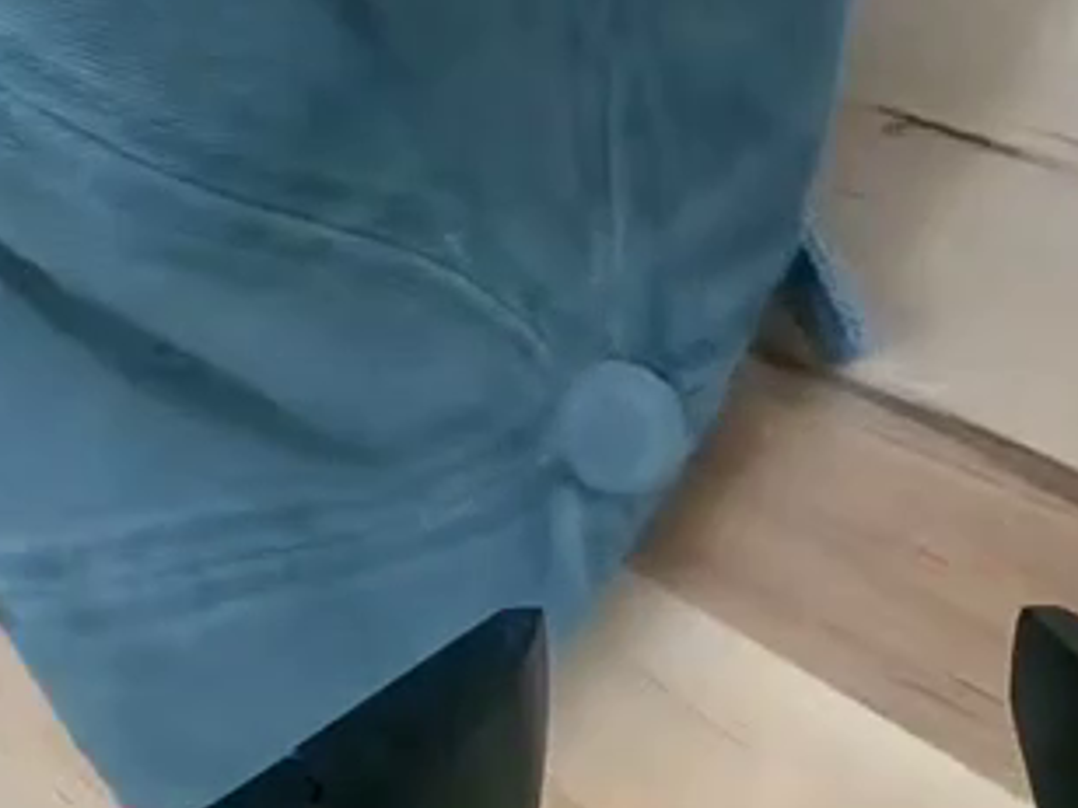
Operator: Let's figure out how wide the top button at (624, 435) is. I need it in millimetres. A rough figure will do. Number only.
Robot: 17
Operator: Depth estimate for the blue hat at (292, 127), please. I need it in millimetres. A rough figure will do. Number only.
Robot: 128
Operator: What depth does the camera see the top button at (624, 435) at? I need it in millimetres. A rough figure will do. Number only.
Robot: 143
